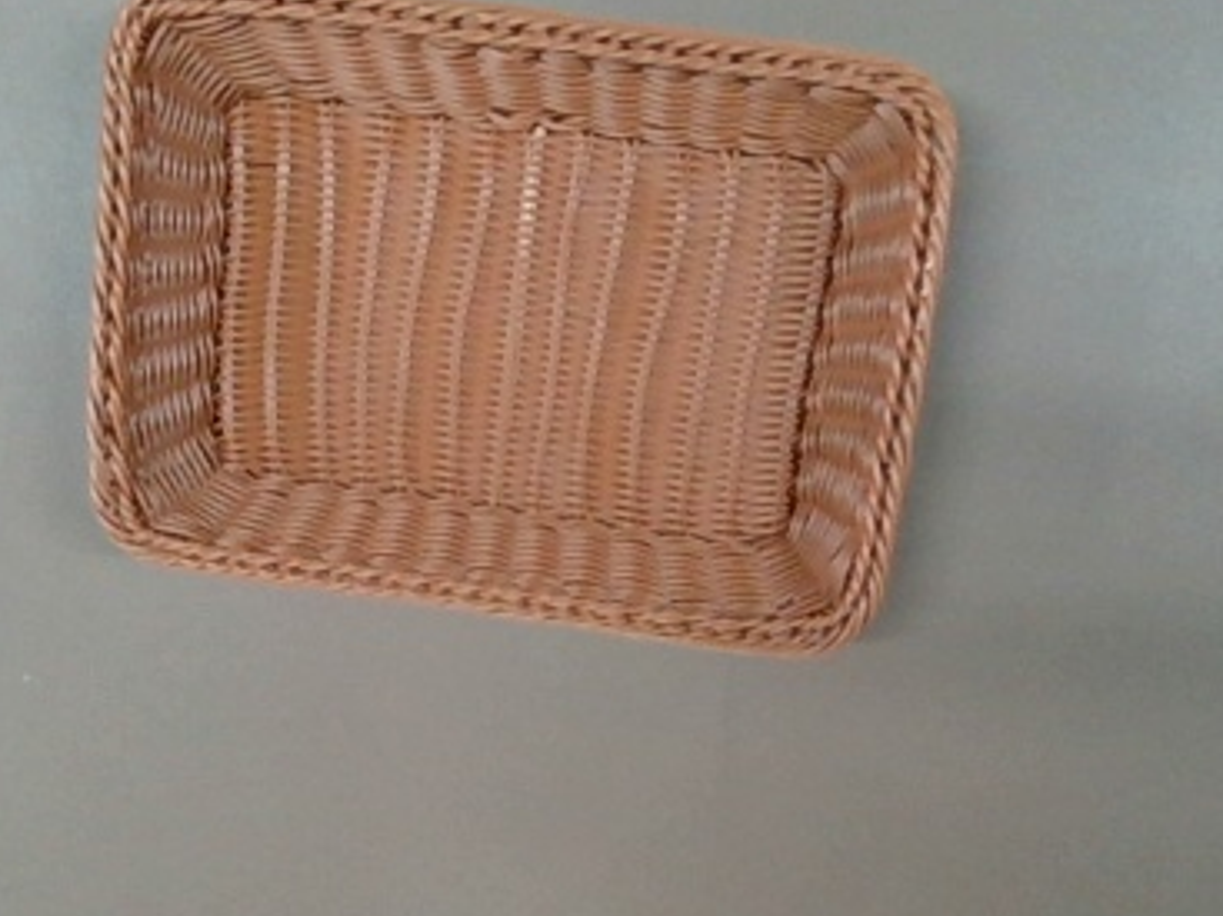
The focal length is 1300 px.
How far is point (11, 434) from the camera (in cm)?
59.7
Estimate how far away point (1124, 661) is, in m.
0.590
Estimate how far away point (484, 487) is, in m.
0.593
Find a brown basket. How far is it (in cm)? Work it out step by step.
Position in the image: (514, 311)
Edge pixels: (102, 259), (925, 368)
Size in pixels = sqrt((925 - 102)**2 + (368 - 259)**2) = 830 px
Real size ~ 33.7 cm
Depth = focal length * real size / size in pixels = 1300 * 33.7 / 830 = 52.8 cm
